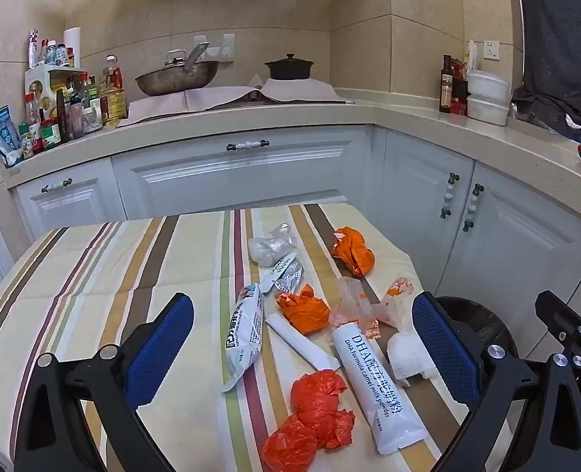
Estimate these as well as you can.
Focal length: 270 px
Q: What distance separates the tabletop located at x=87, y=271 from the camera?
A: Somewhere near 35.6 cm.
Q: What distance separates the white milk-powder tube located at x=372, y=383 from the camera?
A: Somewhere near 19.5 cm.
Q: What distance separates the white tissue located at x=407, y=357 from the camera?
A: Somewhere near 20.5 cm.
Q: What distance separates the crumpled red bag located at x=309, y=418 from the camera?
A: Somewhere near 15.9 cm.
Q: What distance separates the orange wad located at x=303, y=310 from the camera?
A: Somewhere near 26.3 cm.
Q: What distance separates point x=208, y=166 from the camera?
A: Somewhere near 70.3 cm.
